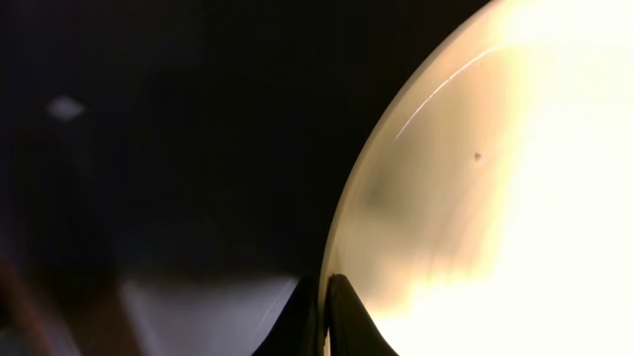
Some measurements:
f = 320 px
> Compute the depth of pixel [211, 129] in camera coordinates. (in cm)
9 centimetres
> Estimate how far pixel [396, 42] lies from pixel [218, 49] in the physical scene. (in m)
0.05 metres
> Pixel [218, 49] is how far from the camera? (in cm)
8 centimetres
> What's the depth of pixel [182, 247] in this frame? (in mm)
95 millimetres
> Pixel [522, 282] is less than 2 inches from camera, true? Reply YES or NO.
NO
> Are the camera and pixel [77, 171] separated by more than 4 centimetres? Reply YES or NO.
YES
